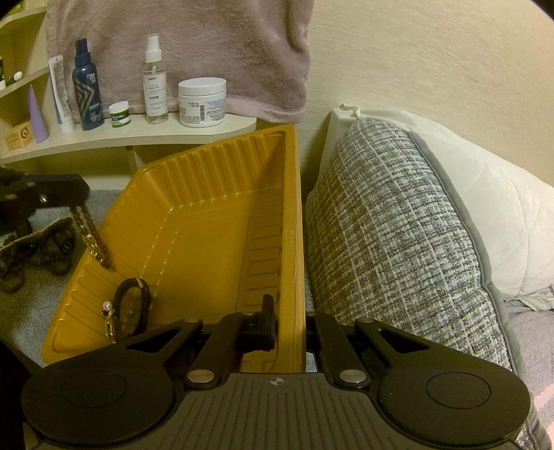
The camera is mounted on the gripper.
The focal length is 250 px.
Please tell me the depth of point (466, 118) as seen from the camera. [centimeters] Roughly 35.7 cm from the viewpoint.
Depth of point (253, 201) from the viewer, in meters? I'd estimate 0.283 m.
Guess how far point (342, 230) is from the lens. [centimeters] Looks like 22.6 cm.
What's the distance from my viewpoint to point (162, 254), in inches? Maybe 10.1 in.
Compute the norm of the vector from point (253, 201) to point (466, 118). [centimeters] About 43.7 cm apart.
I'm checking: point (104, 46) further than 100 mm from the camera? Yes.
